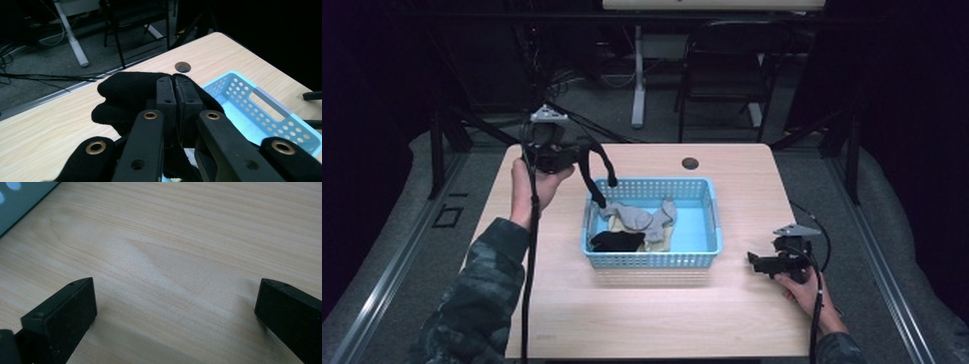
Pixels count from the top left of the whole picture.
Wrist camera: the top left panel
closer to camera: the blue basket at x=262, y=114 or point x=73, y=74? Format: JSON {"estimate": "blue basket at x=262, y=114"}
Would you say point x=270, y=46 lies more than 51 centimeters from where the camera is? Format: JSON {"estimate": true}
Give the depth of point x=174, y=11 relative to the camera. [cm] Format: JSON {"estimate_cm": 202.2}
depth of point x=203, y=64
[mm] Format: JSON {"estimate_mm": 518}
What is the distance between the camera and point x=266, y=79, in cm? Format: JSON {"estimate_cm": 49.1}
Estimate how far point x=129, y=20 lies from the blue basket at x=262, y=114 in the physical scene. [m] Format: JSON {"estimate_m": 1.022}
